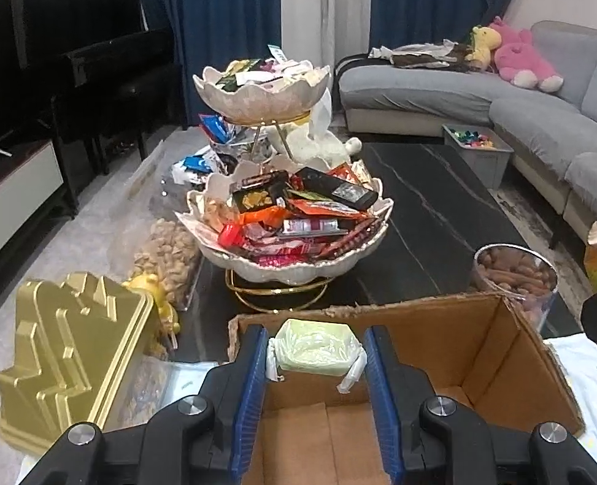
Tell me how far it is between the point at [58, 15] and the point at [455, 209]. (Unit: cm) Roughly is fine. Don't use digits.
One hundred ninety-four centimetres
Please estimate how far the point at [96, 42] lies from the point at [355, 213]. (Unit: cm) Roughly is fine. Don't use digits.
Two hundred thirteen centimetres
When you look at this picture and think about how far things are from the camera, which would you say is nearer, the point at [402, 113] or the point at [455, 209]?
The point at [455, 209]
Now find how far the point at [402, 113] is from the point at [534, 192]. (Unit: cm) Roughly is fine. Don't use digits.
Seventy-three centimetres
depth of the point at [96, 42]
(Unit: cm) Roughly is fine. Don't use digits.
One hundred seventy-five centimetres
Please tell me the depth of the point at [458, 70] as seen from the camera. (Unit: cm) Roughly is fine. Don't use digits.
One hundred eighty-two centimetres
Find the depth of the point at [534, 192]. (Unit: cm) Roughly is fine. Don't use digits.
One hundred forty-seven centimetres
